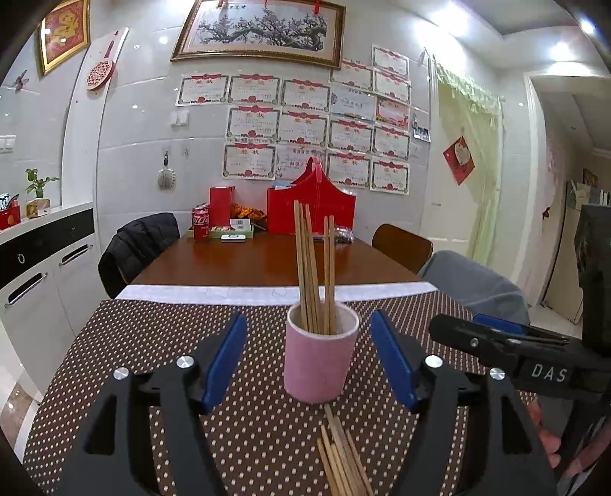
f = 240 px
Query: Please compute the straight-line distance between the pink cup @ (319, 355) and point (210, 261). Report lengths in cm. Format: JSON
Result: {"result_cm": 54.1}
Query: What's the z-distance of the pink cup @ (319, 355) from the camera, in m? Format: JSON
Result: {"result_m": 0.222}
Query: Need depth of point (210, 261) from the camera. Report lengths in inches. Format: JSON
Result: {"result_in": 26.1}
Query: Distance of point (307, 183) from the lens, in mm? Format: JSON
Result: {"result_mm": 1018}
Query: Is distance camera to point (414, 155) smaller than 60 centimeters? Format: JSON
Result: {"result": false}
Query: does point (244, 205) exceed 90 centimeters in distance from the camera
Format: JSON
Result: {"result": true}
